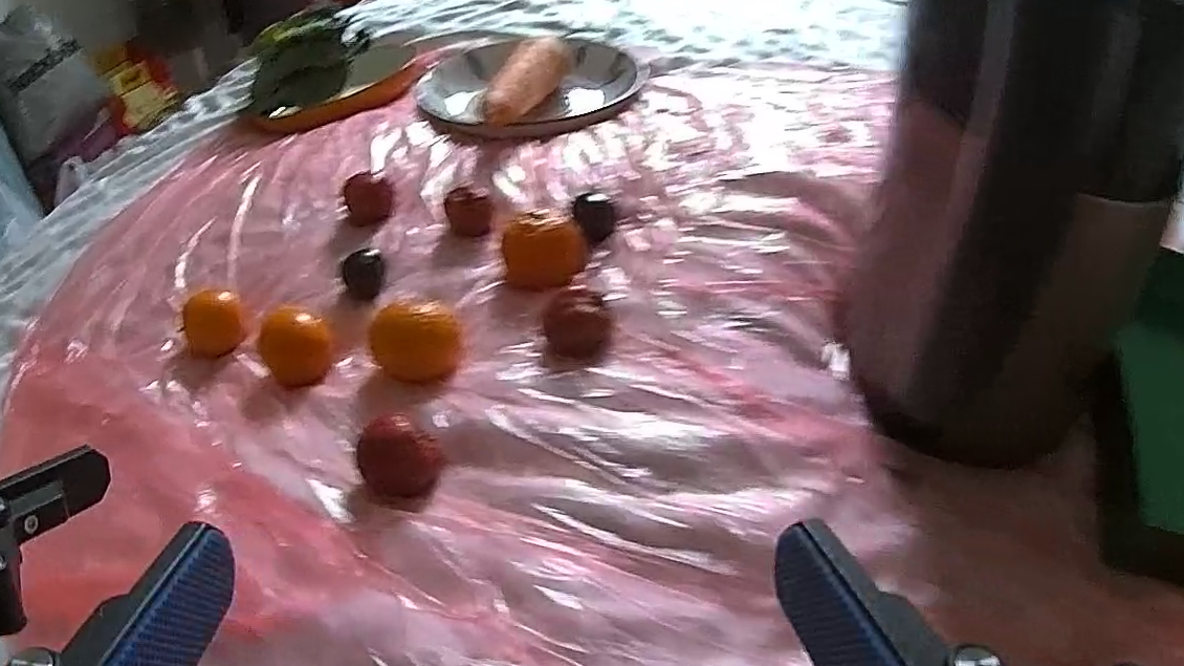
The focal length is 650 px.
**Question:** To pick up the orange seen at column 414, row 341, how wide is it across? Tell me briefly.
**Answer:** Close to 4.4 centimetres.

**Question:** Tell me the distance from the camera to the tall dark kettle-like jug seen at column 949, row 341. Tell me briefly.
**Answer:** It's roughly 20.2 centimetres from the lens.

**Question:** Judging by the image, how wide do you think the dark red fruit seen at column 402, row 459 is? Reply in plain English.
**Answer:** The dark red fruit seen at column 402, row 459: about 3.6 centimetres.

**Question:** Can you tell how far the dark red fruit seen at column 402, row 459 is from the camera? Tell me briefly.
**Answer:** 24.5 centimetres, roughly.

